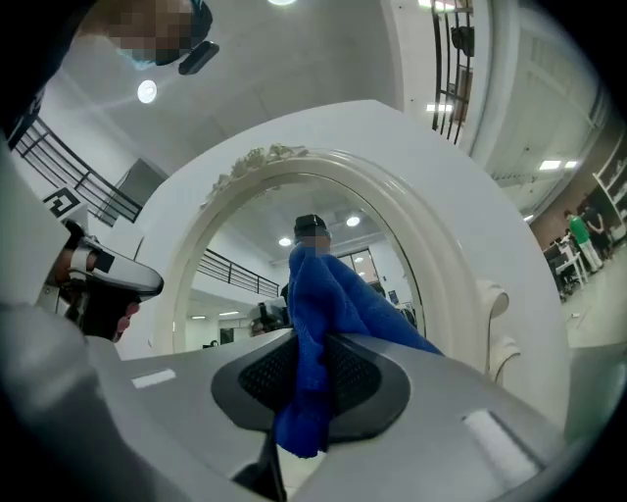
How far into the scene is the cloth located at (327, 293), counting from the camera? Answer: about 10 centimeters
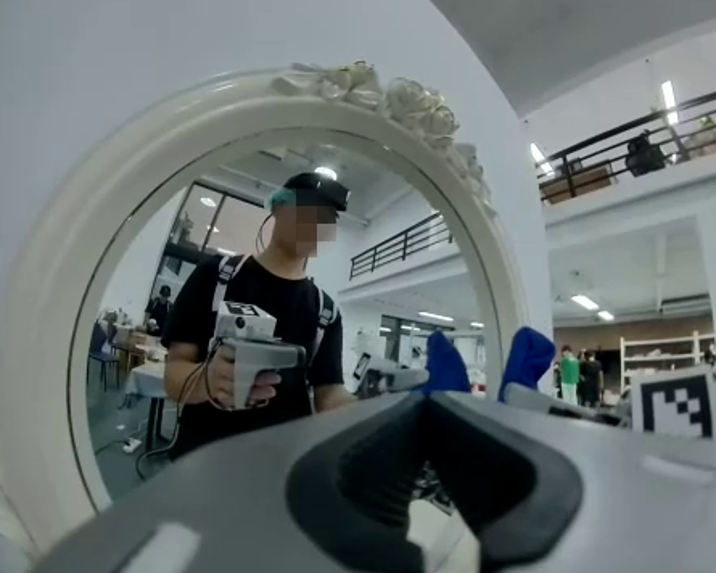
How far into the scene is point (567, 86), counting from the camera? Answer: about 185 centimeters
